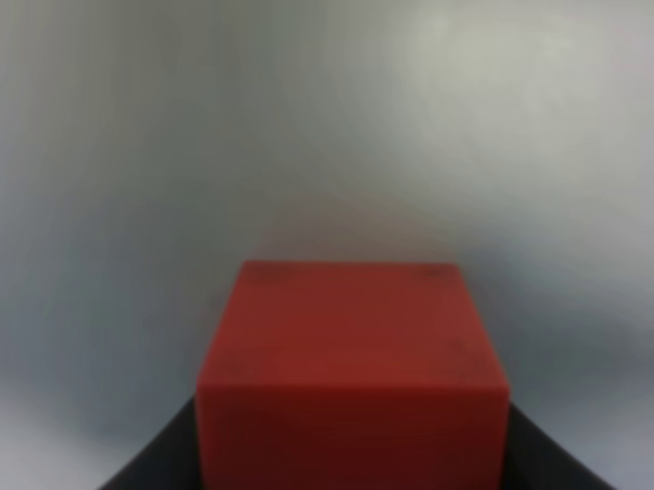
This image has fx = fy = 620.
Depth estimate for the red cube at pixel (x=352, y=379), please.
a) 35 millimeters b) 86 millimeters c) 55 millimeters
b

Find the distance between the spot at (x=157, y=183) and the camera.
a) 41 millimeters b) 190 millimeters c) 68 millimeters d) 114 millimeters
d

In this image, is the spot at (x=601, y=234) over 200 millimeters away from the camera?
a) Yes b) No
b

